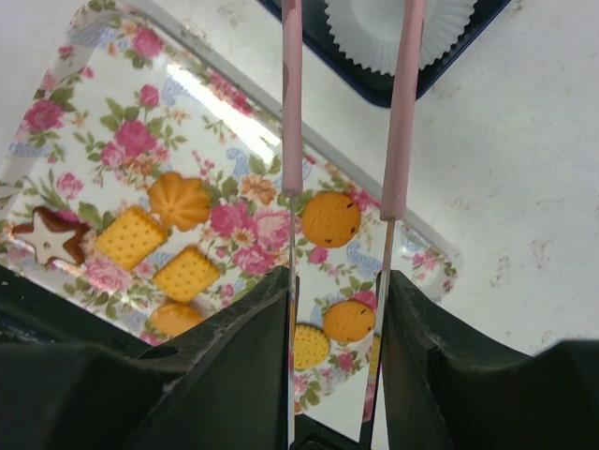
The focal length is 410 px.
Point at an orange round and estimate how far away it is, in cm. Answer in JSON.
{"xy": [331, 213], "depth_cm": 28.2}
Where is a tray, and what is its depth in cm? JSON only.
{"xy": [144, 110], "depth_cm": 25.5}
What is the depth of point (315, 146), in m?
0.27
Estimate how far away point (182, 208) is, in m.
0.27
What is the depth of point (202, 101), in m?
0.25
